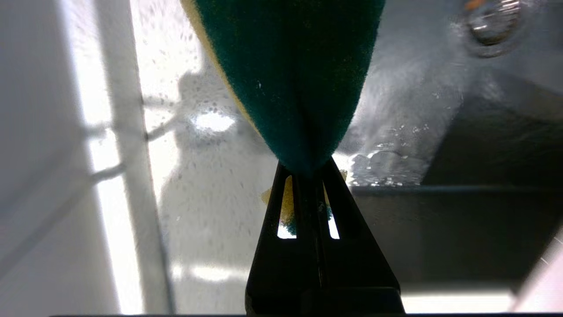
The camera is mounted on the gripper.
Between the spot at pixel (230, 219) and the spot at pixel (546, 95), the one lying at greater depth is the spot at pixel (546, 95).
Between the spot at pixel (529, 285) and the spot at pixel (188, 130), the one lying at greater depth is the spot at pixel (529, 285).
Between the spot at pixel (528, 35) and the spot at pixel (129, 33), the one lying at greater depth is the spot at pixel (528, 35).
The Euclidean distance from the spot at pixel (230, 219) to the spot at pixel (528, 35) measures 0.51m.
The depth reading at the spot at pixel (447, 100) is 0.44m.
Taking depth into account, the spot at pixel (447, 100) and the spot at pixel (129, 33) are 0.44m apart.
